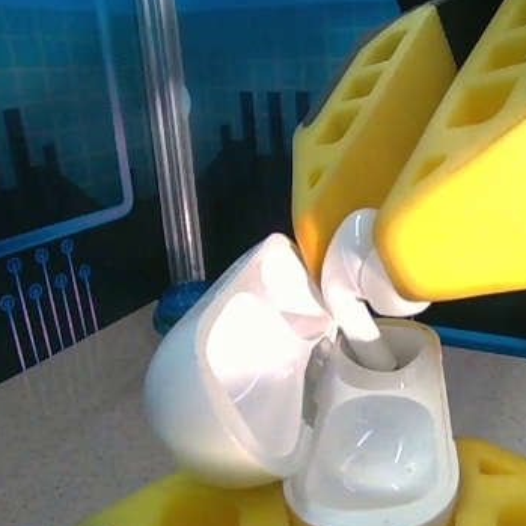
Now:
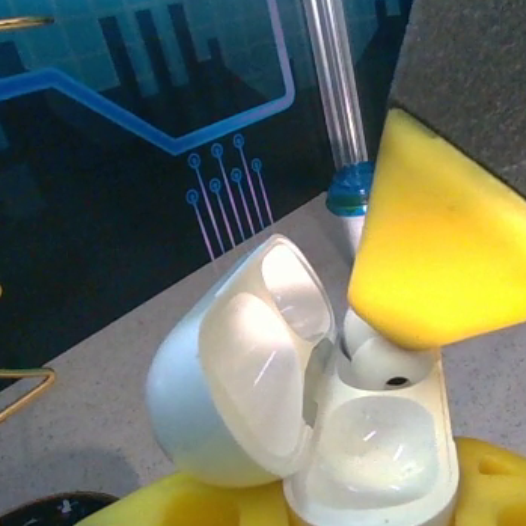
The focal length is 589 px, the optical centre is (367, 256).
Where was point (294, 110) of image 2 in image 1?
[131, 219]
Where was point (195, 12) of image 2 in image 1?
[32, 119]
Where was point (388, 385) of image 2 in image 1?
moved
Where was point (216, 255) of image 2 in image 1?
[29, 365]
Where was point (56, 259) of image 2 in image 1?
out of view
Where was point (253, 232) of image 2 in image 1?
[75, 341]
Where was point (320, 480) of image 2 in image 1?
moved
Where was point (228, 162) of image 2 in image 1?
[53, 267]
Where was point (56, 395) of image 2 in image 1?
out of view
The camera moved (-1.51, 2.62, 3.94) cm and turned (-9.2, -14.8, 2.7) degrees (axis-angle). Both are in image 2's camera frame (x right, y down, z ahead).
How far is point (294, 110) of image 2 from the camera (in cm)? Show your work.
Match in image 1: (131, 219)
Lens distortion: small
Without the rotation = (131, 219) rotated by (9.2, 14.8, -2.7) degrees = (288, 135)
Shift in y = 135 - 110 = 25 px
Pixels from centre = 135 - 256 = -121 px
Depth = (focal length * move down - pixels from centre * move ahead) / shift = (589 * 2.62 - (-121) * 3.94) / 25 = (1543.18 - (-476.74)) / 25 = 2019.92 / 25 = 80.8 cm
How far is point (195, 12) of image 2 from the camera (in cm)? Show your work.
Match in image 1: (32, 119)
Lens distortion: small
Without the rotation = (32, 119) rotated by (9.2, 14.8, -2.7) degrees = (193, 47)
Shift in y = 47 - 12 = 35 px
Pixels from centre = 47 - 256 = -209 px
Depth = (focal length * move down - pixels from centre * move ahead) / shift = (589 * 2.62 - (-209) * 3.94) / 35 = (1543.18 - (-823.46)) / 35 = 2366.64 / 35 = 67.6 cm
